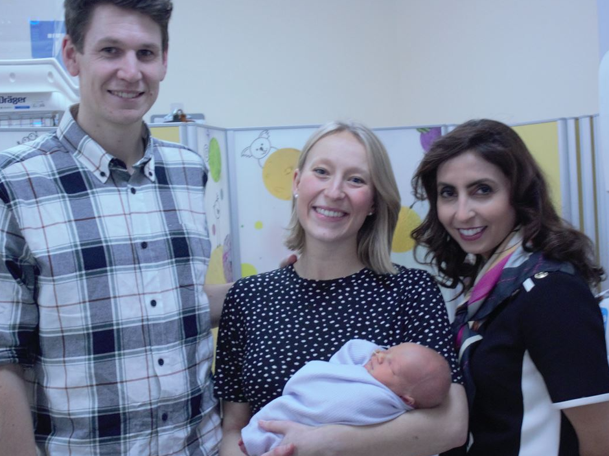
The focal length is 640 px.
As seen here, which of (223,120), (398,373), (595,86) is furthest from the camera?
(223,120)

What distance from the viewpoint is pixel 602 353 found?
1244 mm

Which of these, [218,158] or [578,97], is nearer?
[218,158]

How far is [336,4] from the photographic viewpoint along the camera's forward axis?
13.7ft

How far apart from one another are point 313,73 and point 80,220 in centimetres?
303

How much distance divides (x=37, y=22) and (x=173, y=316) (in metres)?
1.84

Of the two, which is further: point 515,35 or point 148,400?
point 515,35

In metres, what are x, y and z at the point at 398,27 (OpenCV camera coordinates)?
(0.63, -1.34, 4.25)

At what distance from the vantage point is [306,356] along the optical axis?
55.5 inches

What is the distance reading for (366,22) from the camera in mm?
4240

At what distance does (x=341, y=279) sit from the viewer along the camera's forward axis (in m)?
1.50

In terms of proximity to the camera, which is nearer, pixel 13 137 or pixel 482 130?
pixel 482 130

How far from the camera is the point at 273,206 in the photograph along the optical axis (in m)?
2.41

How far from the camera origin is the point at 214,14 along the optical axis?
395cm

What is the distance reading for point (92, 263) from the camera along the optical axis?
1.33 m

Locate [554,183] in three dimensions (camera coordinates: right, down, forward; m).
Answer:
(0.92, -0.17, 2.37)

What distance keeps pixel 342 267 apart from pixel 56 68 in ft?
4.08

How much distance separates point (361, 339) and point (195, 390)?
39 centimetres

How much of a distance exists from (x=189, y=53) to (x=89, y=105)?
8.72 feet

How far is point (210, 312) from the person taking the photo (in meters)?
1.64

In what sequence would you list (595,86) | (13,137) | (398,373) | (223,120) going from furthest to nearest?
(223,120) > (595,86) > (13,137) > (398,373)

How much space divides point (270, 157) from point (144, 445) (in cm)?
129

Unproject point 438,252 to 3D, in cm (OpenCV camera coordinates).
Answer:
(35, 6, 170)
